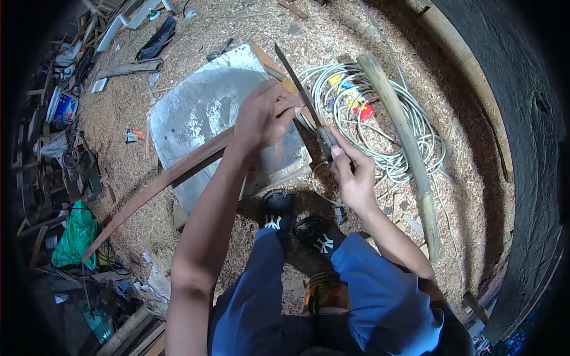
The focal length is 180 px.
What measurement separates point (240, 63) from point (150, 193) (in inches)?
14.33

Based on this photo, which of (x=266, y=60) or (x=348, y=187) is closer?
(x=348, y=187)

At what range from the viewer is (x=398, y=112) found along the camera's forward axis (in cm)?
38.7

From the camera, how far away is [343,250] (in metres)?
0.493

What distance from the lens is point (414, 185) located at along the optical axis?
50.5 cm

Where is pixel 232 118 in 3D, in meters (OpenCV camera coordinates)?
(-0.121, -0.131, 0.341)

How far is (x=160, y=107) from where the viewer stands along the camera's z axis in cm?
33.1

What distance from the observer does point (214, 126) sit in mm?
343

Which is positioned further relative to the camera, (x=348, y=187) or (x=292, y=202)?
(x=292, y=202)

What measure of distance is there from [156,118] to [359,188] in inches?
18.61

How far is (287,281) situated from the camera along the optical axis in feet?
2.150

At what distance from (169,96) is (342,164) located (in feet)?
1.355

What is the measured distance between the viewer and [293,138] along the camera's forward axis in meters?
0.348

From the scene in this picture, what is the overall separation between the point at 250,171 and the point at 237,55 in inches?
10.34

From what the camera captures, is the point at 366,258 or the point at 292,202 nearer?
the point at 366,258

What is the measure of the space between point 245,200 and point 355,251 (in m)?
0.378

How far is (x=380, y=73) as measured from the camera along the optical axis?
362 mm

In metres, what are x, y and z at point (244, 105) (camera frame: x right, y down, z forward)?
(-0.084, -0.137, 0.293)

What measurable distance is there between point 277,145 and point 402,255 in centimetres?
32.5

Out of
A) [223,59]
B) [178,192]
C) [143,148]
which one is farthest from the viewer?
[143,148]

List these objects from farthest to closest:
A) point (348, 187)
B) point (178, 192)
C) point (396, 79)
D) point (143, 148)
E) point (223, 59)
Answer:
1. point (143, 148)
2. point (396, 79)
3. point (178, 192)
4. point (223, 59)
5. point (348, 187)

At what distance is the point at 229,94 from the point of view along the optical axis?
332mm

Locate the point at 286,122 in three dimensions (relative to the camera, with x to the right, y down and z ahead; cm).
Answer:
(-0.9, -10.4, 30.1)
